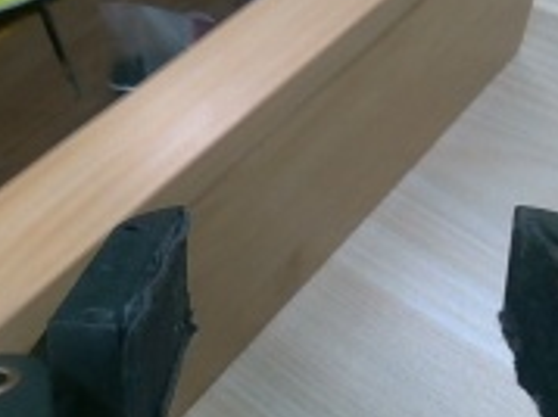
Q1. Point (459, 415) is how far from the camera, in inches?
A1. 7.3 inches

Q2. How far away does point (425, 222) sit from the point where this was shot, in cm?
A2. 22.5 centimetres

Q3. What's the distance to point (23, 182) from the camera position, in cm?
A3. 12.9 centimetres

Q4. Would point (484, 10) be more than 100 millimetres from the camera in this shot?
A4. Yes

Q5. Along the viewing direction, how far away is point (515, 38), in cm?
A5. 26.1 centimetres

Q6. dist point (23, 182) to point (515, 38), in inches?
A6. 8.0 inches

